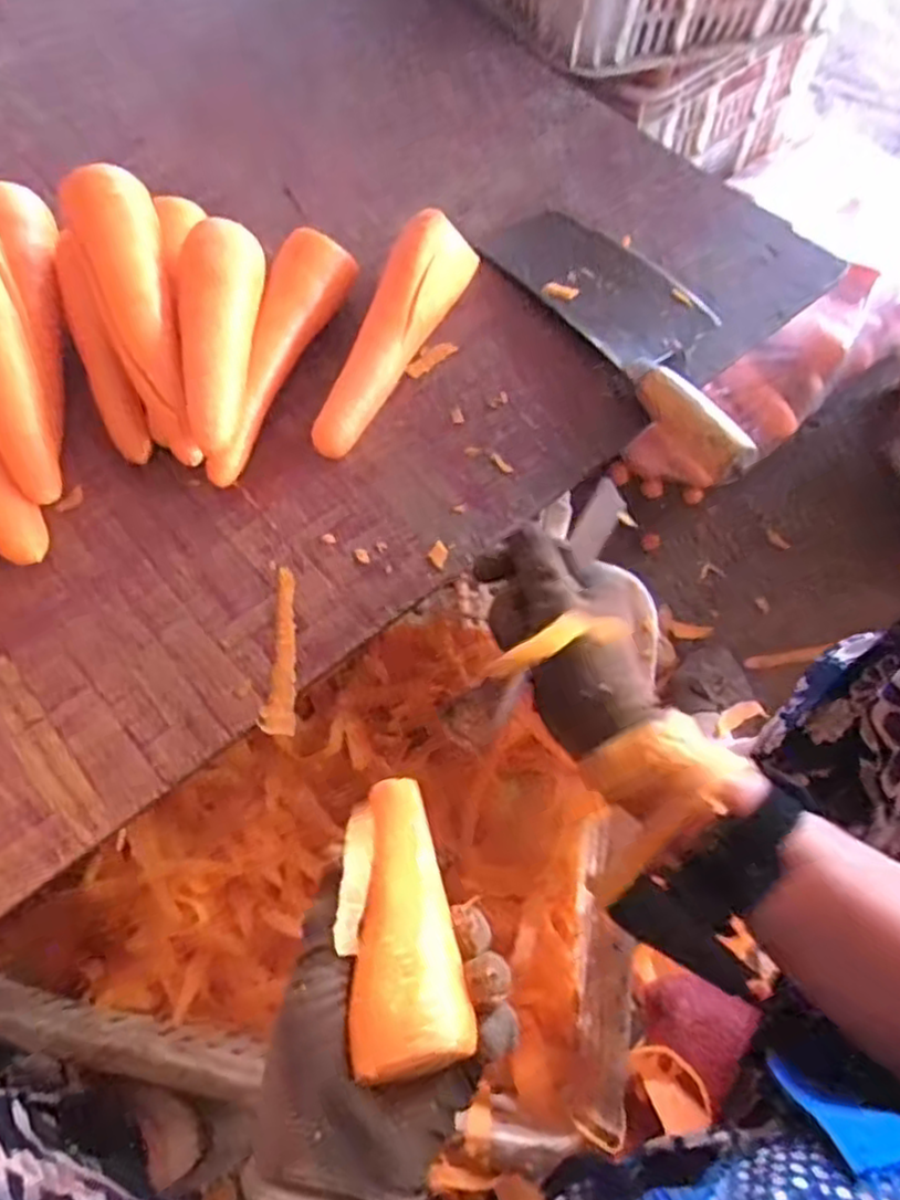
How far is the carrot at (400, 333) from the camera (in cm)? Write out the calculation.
Edge pixels: (455, 227), (313, 448)
Physical size: about 17.5 cm
Size in pixels = sqrt((455 - 313)^2 + (448 - 227)^2) = 263 px
Focal length: about 790 px
Depth = focal length * physical size / size in pixels = 790 * 17.5 / 263 = 52.6 cm
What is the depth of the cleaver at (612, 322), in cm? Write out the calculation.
Edge pixels: (532, 215), (755, 463)
Physical size: about 22.8 cm
Size in pixels = sqrt((755 - 532)^2 + (463 - 215)^2) = 334 px
Depth = focal length * physical size / size in pixels = 790 * 22.8 / 334 = 53.9 cm
